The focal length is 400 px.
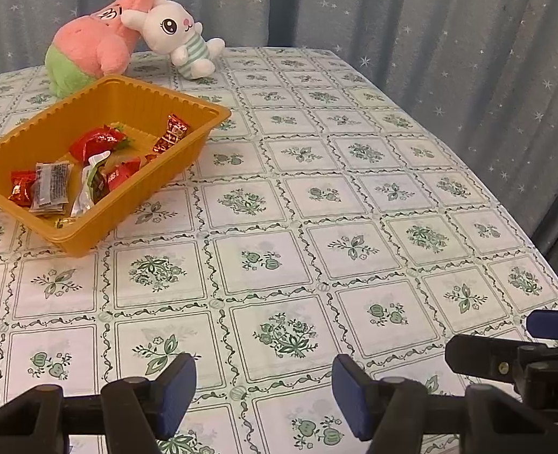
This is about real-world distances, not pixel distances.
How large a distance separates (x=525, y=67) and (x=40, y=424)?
1348 millimetres

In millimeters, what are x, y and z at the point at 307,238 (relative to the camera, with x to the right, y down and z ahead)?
(30, 11, 424)

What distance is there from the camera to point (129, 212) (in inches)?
16.13

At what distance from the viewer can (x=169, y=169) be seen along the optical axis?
438 millimetres

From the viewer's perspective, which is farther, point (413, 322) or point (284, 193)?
point (284, 193)

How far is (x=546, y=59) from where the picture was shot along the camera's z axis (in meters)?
0.96

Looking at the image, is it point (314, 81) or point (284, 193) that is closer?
point (284, 193)

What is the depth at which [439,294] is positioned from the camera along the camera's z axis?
388 millimetres

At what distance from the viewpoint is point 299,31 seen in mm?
926

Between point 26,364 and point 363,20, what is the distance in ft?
3.27

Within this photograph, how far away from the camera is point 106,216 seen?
36.2 cm

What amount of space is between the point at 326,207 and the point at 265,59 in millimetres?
490

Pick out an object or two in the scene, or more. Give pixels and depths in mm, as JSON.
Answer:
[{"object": "worktop", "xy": [383, 247], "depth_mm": 429}, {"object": "snacks", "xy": [97, 144], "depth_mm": 464}, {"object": "orange tray", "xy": [22, 163], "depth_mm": 419}, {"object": "pink plush", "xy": [92, 45], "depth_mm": 539}, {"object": "white bunny plush", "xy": [175, 34], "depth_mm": 612}]

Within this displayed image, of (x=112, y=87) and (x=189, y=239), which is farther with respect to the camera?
(x=112, y=87)

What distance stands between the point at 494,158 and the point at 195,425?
1.32 m

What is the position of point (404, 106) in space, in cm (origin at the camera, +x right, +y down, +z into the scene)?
(35.3, -34.5, 106.5)

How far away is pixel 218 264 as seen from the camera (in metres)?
0.38

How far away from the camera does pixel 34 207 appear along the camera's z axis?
38.3 cm
